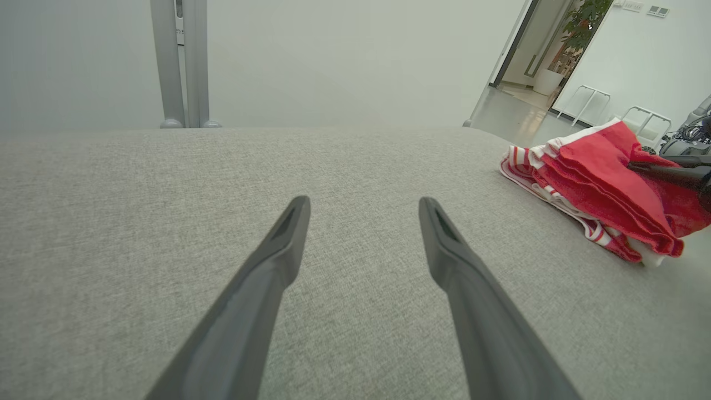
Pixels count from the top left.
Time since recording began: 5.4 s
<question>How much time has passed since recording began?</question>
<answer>5.4 seconds have passed since recording began.</answer>
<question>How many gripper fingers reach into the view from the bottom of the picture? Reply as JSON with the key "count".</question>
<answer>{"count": 2}</answer>
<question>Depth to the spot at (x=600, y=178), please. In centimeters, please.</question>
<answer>26.6</answer>
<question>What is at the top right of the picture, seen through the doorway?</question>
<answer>It is a green leafy plant in a pale pot.</answer>
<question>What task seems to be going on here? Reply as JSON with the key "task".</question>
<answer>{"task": "handling or folding a red and white cloth"}</answer>
